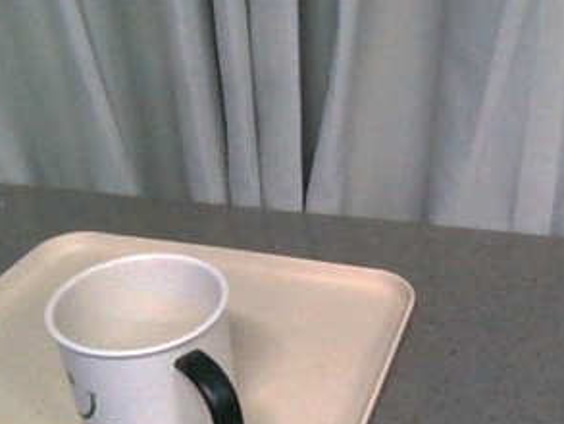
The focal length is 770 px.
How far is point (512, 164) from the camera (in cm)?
59.4
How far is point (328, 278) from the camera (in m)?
0.578
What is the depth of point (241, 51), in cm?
59.8
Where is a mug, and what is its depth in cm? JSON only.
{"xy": [137, 324], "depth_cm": 45.2}
